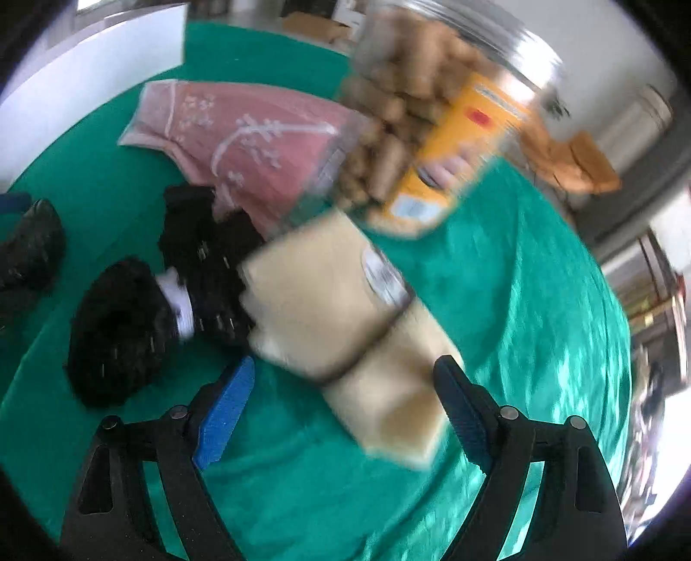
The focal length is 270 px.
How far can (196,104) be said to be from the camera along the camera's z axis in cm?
11.5

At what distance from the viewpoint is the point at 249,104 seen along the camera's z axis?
112mm

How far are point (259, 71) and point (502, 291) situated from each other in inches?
13.98

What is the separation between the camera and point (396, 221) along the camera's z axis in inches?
5.96

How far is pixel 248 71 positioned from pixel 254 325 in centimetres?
30.9

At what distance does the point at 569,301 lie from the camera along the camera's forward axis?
0.236m

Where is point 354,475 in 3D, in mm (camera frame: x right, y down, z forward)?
(6, 97, 112)

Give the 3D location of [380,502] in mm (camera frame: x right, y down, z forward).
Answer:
(20, 117, 108)

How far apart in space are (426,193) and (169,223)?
0.128 meters

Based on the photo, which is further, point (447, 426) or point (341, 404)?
point (447, 426)

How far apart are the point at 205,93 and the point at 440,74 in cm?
13.0

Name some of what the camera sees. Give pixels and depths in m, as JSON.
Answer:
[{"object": "cream folded cloth", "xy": [345, 315], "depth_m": 0.107}]

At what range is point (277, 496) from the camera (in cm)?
9.7

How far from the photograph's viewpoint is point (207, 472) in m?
0.092

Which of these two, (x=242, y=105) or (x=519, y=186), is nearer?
(x=242, y=105)

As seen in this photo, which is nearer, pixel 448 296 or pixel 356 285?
pixel 356 285

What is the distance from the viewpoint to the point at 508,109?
0.075m

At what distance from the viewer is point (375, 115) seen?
0.376ft
